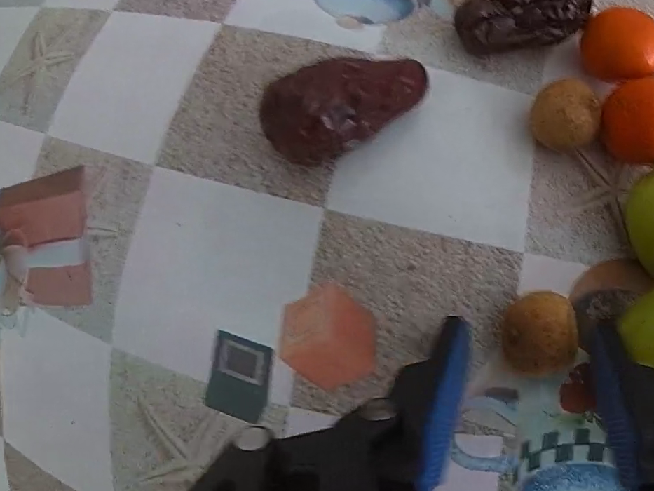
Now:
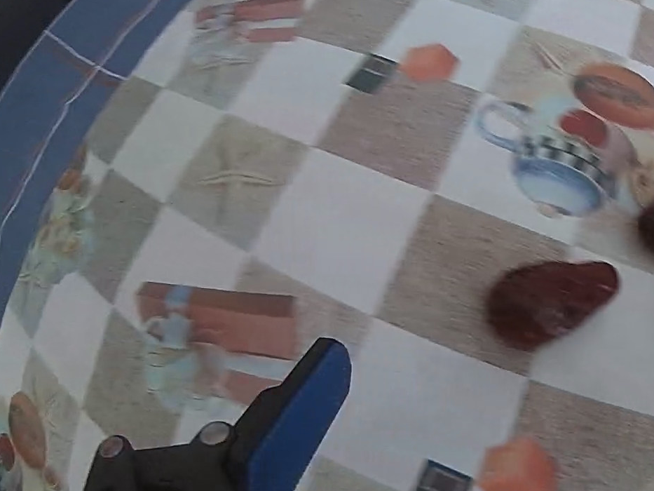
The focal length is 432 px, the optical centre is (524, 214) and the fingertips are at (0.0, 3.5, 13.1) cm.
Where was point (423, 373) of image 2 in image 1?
[207, 221]
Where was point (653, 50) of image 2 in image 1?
out of view
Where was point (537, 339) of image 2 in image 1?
[319, 144]
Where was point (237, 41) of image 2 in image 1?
out of view
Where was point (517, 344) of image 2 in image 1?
[302, 161]
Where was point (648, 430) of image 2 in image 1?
[489, 265]
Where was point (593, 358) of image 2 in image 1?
[403, 173]
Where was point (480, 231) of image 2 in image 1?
[271, 52]
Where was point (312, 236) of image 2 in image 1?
[102, 96]
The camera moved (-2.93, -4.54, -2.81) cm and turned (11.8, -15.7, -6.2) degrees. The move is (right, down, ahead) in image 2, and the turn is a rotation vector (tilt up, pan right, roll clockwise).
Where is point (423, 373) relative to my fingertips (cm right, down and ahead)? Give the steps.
Same point in image 1: (207, 221)
Lens distortion: too large to triangulate
Depth by eye ≈ 16.0 cm
Right of the camera ≈ -4.0 cm
Down from the camera ≈ 6.3 cm
Offset = (right, down, depth) − fingertips = (-4.0, 6.3, 16.0) − (0.0, 3.5, 13.1) = (-4.0, 2.8, 2.9) cm
If I closed now, would that point be between the fingertips? no
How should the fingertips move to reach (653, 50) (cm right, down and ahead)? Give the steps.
Same point in image 1: out of view, so can't triangulate
Depth by eye ≈ 25.1 cm
Right of the camera ≈ 8.2 cm
Down from the camera ≈ -10.4 cm
Offset = (right, down, depth) − fingertips = (8.2, -10.4, 25.1) − (0.0, 3.5, 13.1) = (8.2, -13.9, 12.0) cm
If I closed now, would that point be between the fingertips? no
